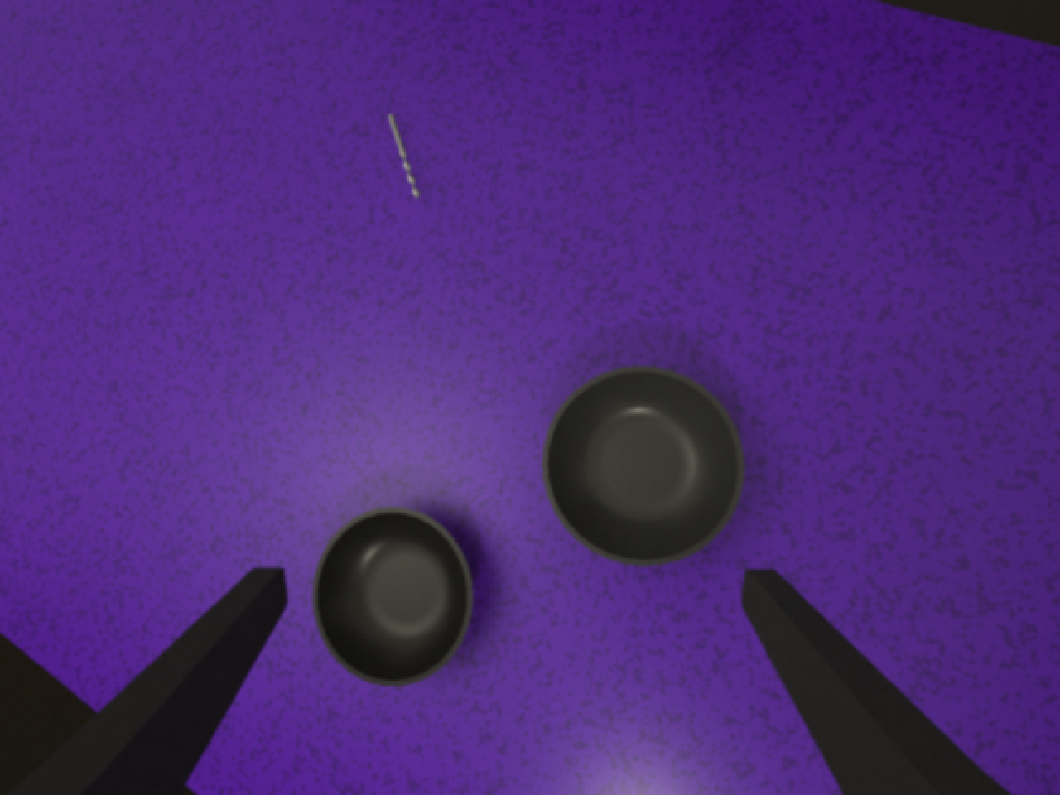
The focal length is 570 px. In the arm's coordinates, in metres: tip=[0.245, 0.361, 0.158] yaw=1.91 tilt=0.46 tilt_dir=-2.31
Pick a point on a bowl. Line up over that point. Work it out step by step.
Bowl: at (643, 466)
Going straight down, the gripper lands at: (595, 522)
Error right in the image ≈ 0.025 m
Error up in the image ≈ 0.029 m
Image right, in the arm's axes = (cos(yaw), sin(yaw)) = (cos(1.91), sin(1.91)) = (-0.333, 0.943)
Image up, in the arm's axes = (-sin(yaw), cos(yaw)) = (-0.943, -0.333)
Move = error right · image right + error up · image up = 0.025 · (-0.333, 0.943) + 0.029 · (-0.943, -0.333) = (-0.036, 0.014) m
Goal = tip + move = (0.245, 0.361) + (-0.036, 0.014) = (0.209, 0.375) m
Length of the move = √((-0.036)² + 0.014²) = 0.039 m
Lined up before moving (within 0.02 m)? 0.039 ≥ 0.02, so no
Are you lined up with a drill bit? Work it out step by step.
Drill bit: at (403, 154)
Going straight down, the gripper lands at: (595, 522)
Error right in the image ≈ -0.122 m
Error up in the image ≈ 0.229 m
Image right, in the arm's axes = (cos(yaw), sin(yaw)) = (cos(1.91), sin(1.91)) = (-0.333, 0.943)
Image up, in the arm's axes = (-sin(yaw), cos(yaw)) = (-0.943, -0.333)
Move = error right · image right + error up · image up = -0.122 · (-0.333, 0.943) + 0.229 · (-0.943, -0.333) = (-0.175, -0.191) m
Goal = tip + move = (0.245, 0.361) + (-0.175, -0.191) = (0.070, 0.170) m
Length of the move = √((-0.175)² + (-0.191)²) = 0.259 m
Lined up (within 0.02 m)? 0.259 ≥ 0.02, so no
